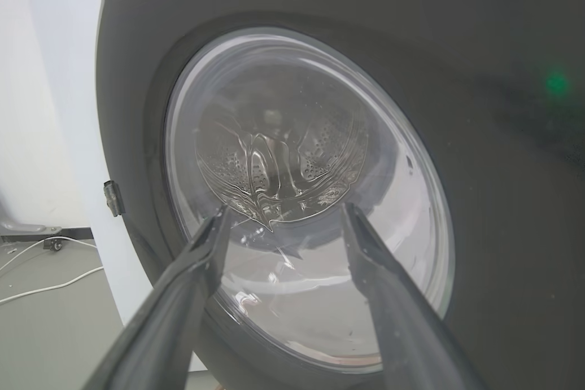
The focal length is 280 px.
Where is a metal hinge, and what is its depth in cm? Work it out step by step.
Pixel: (113, 196)
Edge pixels: (109, 180), (117, 215)
Size in pixels = √((117 − 109)² + (215 − 180)²) = 36 px
True size ≈ 4.8 cm
Distance = focal length × true size / size in pixels = 280 × 4.8 / 36 = 37.3 cm
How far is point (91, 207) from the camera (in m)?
0.402
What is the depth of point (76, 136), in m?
0.358
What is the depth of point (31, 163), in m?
0.919
